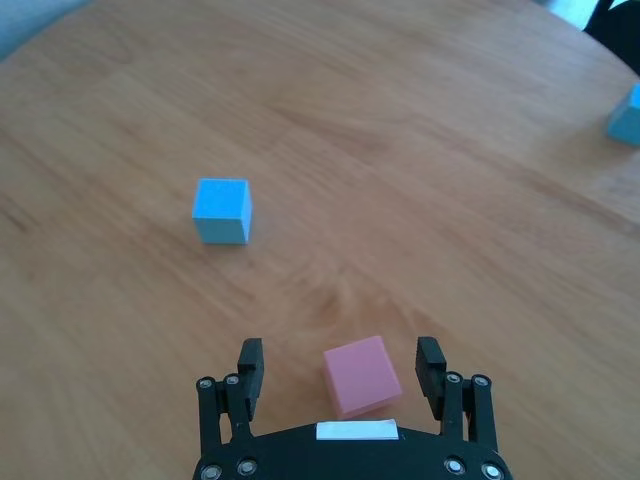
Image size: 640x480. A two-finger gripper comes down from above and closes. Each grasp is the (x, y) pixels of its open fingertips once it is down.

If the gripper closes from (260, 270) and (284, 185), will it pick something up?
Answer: No

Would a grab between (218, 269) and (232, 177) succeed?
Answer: Yes

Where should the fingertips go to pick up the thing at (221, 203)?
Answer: [[186, 219], [266, 220]]

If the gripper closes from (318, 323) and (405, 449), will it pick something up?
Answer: Yes

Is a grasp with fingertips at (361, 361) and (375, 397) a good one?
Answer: No

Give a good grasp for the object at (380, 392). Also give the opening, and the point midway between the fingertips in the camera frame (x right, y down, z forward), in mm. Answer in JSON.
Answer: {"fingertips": [[308, 398], [403, 367]], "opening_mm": 53, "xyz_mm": [22, 74, 208]}

